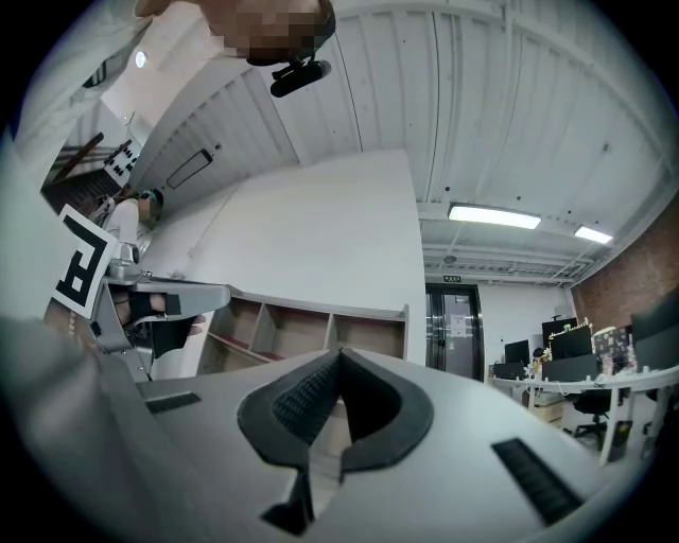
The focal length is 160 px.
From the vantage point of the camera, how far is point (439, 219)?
5.896ft

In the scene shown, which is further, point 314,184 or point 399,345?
point 314,184

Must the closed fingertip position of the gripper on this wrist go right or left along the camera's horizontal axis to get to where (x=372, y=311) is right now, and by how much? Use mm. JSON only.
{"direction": "right", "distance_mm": 134}

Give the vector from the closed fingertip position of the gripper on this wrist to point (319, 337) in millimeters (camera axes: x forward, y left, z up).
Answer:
(554, 90, -231)

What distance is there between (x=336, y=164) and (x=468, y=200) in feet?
5.586

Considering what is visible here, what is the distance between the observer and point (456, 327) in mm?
2830

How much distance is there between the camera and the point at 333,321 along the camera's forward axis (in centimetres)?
56.6

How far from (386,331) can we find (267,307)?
517mm

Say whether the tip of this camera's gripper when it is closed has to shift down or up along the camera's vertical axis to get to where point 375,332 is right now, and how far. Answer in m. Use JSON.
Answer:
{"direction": "down", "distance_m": 0.191}

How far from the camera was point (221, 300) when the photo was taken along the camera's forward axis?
15.0 centimetres

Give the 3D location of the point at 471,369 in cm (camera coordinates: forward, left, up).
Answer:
(236.6, -253.9, -192.5)

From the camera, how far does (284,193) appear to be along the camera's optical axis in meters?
1.314

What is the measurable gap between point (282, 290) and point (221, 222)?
1299 mm

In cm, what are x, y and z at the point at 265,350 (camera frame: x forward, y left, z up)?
(64.0, 34.4, -35.2)

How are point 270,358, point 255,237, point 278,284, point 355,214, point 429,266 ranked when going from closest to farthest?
point 270,358 → point 278,284 → point 355,214 → point 255,237 → point 429,266

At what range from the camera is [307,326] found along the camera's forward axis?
697 mm

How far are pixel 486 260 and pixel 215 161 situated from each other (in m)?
4.686

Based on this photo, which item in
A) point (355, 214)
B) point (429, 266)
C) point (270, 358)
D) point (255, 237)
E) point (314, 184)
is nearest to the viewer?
point (270, 358)

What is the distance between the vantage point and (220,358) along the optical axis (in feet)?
2.220

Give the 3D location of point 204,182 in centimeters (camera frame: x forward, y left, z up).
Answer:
(197.7, 229.9, 148.3)

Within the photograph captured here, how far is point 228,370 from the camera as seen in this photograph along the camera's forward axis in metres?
0.657

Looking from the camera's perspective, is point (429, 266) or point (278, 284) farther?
point (429, 266)

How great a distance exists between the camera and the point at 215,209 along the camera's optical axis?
167.7cm

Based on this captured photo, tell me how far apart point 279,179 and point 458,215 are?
1.918 m

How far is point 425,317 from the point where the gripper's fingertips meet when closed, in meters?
0.612

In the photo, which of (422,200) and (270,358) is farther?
(422,200)

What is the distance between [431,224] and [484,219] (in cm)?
75.7
